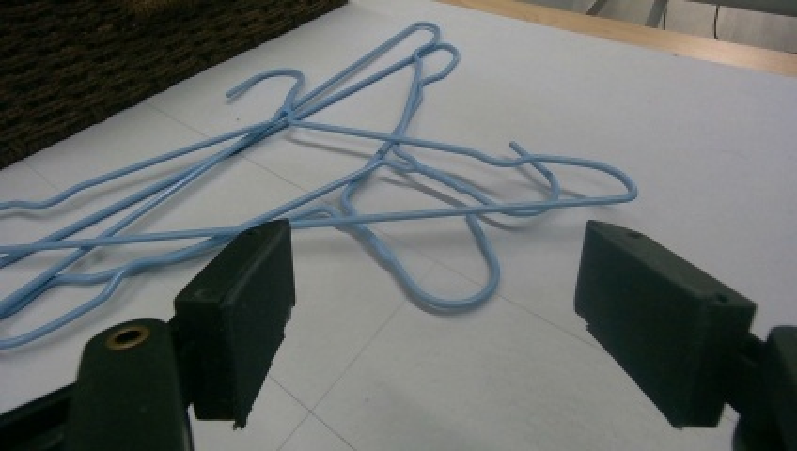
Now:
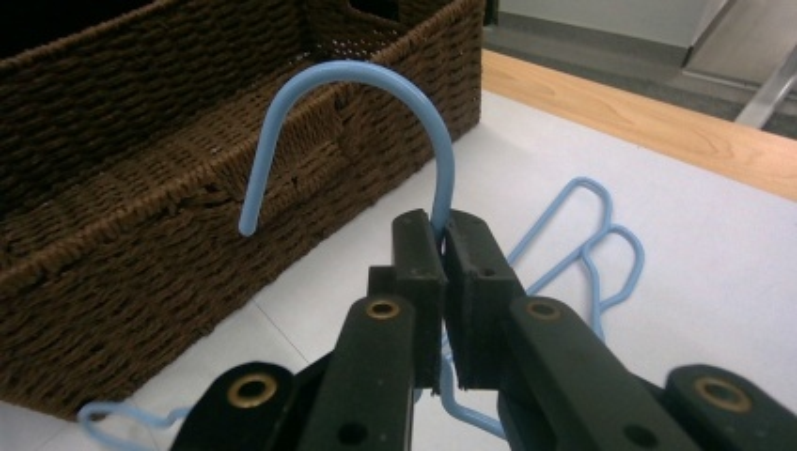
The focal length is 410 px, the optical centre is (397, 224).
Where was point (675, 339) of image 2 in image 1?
[473, 92]
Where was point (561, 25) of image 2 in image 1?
hidden
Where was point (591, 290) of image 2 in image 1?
[418, 75]
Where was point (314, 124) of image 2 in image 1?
out of view
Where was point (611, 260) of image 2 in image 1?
[434, 60]
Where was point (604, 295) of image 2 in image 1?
[427, 77]
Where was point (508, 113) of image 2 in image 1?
out of view
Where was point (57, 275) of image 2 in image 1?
out of view
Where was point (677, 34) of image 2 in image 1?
hidden
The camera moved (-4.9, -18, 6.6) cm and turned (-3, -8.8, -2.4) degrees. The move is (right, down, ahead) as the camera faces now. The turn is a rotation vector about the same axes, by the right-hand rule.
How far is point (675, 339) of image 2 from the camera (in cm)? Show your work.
Same point in image 1: (473, 92)
Lens distortion: small
Corrected for the turn = (473, 92) rotated by (3, 8.8, 2.4) degrees = (549, 66)
Shift in y = 66 − 339 = -273 px
Pixels from centre = 66 − 224 = -158 px
Depth = (focal length × move down − pixels from centre × move ahead) / shift = (410 × (-18) − (-158) × 6.6) / (-273) = (-7380 − (-1042.8)) / (-273) = -6337.2 / (-273) = 23.2 cm
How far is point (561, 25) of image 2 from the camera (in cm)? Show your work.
Same point in image 1: hidden, so can't triangulate
Depth ≈ 162.2 cm
